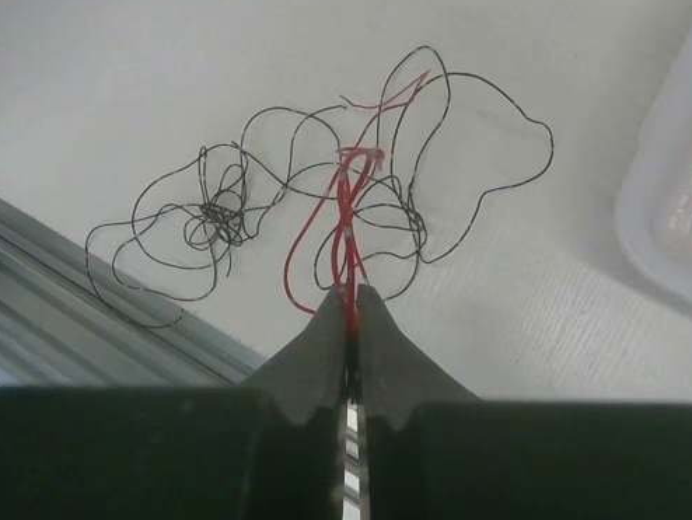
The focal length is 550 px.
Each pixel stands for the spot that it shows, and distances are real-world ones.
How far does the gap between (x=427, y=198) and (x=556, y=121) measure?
105mm

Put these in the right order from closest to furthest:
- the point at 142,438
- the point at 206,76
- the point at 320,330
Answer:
the point at 142,438 < the point at 320,330 < the point at 206,76

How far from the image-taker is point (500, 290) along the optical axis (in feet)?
1.254

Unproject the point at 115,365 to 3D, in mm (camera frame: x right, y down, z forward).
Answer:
(-191, 87, 459)

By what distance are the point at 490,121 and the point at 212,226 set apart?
0.758 ft

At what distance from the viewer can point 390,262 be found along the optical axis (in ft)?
1.325

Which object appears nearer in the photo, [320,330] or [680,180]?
[320,330]

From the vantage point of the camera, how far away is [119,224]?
46.6cm

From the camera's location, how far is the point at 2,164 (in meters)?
0.505

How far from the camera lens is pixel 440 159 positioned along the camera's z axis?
39.9cm

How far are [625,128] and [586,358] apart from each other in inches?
6.27

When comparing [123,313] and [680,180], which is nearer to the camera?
[680,180]

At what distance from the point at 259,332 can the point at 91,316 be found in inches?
6.14

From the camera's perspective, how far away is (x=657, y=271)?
264mm

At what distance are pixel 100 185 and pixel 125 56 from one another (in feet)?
0.382

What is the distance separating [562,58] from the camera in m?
0.381

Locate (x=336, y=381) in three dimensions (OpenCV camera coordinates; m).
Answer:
(-0.001, 0.019, 0.085)

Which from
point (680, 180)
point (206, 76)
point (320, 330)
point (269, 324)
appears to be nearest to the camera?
point (320, 330)

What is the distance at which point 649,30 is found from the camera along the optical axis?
14.45 inches

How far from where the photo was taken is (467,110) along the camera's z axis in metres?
0.396

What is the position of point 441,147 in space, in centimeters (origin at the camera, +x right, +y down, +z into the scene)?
(7.1, -8.3, 39.9)

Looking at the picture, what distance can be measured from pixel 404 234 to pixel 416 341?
7.8 centimetres
